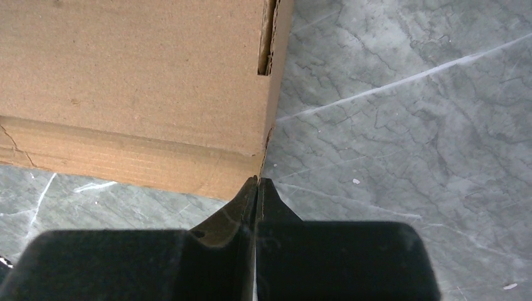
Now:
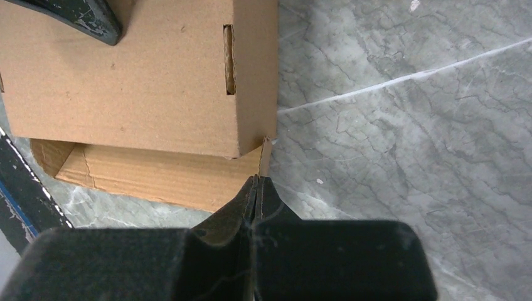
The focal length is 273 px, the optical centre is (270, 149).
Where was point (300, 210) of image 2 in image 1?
[335, 213]
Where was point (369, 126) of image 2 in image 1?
[410, 119]
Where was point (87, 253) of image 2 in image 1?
on the gripper
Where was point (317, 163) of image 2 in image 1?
[353, 163]
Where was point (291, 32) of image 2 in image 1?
[320, 17]
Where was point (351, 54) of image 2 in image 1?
[391, 41]
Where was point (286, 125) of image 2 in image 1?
[316, 126]
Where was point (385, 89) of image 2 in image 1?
[429, 77]
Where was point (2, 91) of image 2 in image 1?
out of view
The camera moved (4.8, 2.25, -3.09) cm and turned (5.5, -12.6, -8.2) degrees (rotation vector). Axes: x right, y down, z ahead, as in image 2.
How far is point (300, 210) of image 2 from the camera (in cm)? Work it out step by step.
Match in image 1: (335, 213)
Lens distortion: small
Corrected for the turn = (335, 213) rotated by (-5.5, 12.6, 8.2) degrees = (393, 262)
Disparity in x = 393 - 300 = 93 px
Pixels from centre = 393 - 270 = 123 px
Depth = (focal length * move right - pixels from centre * move ahead) / disparity = (273 * 4.8 - 123 * (-3.09)) / 93 = (1310.4 - (-380.07)) / 93 = 1690.47 / 93 = 18.2 cm
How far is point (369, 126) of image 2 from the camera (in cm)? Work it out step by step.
Match in image 1: (410, 119)
Lens distortion: small
Corrected for the turn = (410, 119) rotated by (-5.5, 12.6, 8.2) degrees = (498, 171)
Disparity in x = 498 - 369 = 129 px
Pixels from centre = 498 - 270 = 228 px
Depth = (focal length * move right - pixels from centre * move ahead) / disparity = (273 * 4.8 - 228 * (-3.09)) / 129 = (1310.4 - (-704.52)) / 129 = 2014.92 / 129 = 15.6 cm
